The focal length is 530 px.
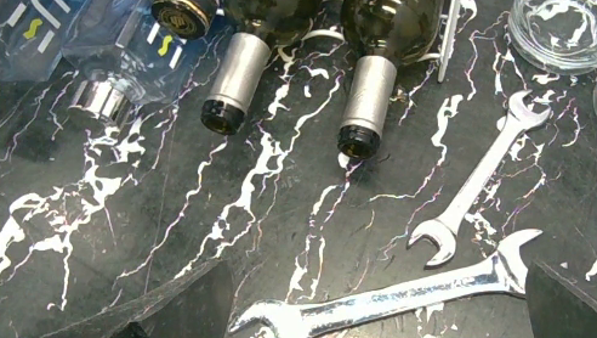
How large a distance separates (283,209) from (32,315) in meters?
0.17

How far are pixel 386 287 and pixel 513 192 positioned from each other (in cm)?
12.0

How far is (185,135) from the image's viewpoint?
41.5 cm

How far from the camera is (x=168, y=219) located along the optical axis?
384 mm

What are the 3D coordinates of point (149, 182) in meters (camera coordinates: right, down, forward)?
(-0.104, 0.011, 0.399)

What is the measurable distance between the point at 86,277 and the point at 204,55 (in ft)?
0.63

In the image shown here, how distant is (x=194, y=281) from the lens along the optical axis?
0.414 ft

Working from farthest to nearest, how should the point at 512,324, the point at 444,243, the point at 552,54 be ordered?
1. the point at 552,54
2. the point at 444,243
3. the point at 512,324

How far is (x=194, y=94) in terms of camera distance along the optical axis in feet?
1.42

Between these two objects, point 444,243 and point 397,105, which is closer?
point 444,243

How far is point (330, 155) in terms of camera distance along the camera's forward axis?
1.302ft

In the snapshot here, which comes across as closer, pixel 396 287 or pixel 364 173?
pixel 396 287

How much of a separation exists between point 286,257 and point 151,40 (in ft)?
0.56

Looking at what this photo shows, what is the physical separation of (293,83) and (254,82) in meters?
0.06

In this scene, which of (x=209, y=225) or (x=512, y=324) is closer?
(x=512, y=324)

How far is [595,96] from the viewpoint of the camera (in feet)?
1.28

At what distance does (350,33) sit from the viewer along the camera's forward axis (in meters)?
0.39

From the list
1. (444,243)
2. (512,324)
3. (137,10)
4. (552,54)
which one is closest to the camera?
(512,324)

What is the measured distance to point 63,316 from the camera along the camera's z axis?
14.09 inches

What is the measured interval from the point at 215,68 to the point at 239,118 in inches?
3.54

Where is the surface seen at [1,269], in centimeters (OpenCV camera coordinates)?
(-19.3, 6.7, 37.8)

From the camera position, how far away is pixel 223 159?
40.3cm

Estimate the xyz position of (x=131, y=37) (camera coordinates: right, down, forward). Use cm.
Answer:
(-10.5, -8.4, 36.6)
